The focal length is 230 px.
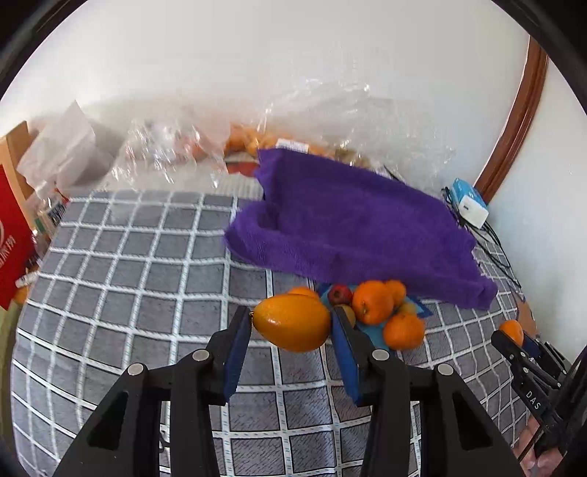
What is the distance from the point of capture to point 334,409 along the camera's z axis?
143 mm

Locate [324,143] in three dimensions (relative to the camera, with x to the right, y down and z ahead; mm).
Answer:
(67, -213, 391)

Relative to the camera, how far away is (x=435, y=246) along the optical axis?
1.020 feet

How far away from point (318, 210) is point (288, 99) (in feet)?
0.773

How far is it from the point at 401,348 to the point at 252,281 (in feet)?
0.517

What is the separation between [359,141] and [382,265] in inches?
12.06

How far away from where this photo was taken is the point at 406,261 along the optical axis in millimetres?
272

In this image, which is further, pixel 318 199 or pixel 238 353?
pixel 318 199

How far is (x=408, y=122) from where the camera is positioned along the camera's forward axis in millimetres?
403

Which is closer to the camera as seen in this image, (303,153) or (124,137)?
(303,153)

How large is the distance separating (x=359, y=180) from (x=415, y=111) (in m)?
0.274

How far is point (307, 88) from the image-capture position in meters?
0.321

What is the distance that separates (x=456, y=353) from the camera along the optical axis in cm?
19.7

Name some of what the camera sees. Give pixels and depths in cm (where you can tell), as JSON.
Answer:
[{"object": "small red apple", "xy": [339, 294], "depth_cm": 20.3}, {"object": "purple towel", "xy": [349, 228], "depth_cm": 28.7}, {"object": "red box", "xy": [11, 241]}, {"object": "yellow-orange mango", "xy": [291, 323], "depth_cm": 10.7}]

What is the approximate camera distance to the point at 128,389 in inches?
1.95

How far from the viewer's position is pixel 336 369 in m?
0.171

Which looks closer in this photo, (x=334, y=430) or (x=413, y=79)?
(x=334, y=430)

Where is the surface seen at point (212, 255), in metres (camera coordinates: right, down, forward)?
(-0.078, 0.001, 0.216)
